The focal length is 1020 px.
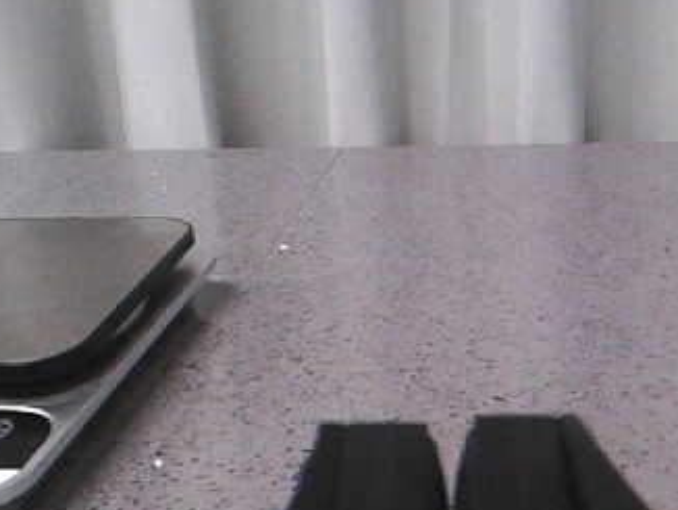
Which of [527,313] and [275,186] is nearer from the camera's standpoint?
[527,313]

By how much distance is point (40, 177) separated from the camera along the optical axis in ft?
2.338

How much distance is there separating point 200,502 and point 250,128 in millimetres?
482

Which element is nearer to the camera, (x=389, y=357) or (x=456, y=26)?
(x=389, y=357)

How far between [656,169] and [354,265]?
241mm

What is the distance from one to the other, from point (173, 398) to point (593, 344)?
0.168m

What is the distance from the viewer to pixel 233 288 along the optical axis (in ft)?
1.639

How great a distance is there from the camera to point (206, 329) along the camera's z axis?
1.490ft

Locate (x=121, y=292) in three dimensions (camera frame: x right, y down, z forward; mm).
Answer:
(-83, 14, 404)

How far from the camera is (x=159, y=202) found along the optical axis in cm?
64.4

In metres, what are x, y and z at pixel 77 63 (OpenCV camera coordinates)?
(-0.197, -0.146, 0.796)

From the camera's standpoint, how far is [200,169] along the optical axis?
711mm

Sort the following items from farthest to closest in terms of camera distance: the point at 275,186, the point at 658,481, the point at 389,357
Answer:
1. the point at 275,186
2. the point at 389,357
3. the point at 658,481

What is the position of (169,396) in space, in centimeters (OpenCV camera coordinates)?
(-6.4, 5.3, 39.8)

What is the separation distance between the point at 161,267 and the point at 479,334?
135mm

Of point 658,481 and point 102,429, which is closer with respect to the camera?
point 658,481

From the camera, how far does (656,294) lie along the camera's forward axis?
0.456m

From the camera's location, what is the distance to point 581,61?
709 mm

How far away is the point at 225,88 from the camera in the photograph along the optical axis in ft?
2.513

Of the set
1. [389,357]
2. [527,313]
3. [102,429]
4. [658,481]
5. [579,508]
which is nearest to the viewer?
[579,508]

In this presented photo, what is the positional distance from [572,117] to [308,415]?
16.26 inches

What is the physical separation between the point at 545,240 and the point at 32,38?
0.438 m

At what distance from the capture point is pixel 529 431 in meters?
0.103
